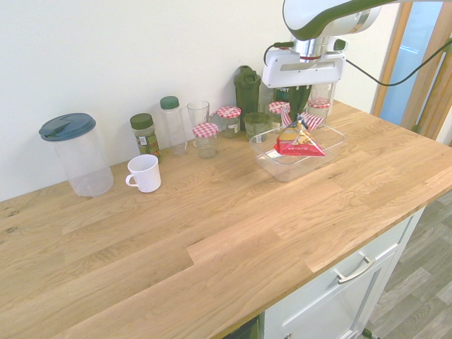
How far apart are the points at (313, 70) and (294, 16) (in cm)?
20.8
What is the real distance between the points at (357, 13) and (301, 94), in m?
0.230
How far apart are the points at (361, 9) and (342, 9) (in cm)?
2.6
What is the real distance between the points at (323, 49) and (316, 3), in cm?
18.3
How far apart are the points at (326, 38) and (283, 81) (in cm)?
12.2
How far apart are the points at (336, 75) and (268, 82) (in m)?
0.176
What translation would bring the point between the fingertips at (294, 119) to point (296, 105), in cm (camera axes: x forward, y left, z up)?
-3.6, 0.4, 2.7
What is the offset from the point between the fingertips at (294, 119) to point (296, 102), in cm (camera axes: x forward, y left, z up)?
-4.2, 0.7, 3.3
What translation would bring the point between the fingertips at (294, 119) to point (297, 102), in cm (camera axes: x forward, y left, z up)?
-4.2, 0.3, 3.5
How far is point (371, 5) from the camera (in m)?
0.380
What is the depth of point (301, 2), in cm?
44.7
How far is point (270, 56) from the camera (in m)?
0.617
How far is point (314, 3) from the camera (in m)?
0.434
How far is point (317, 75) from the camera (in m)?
0.661
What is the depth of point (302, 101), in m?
0.700
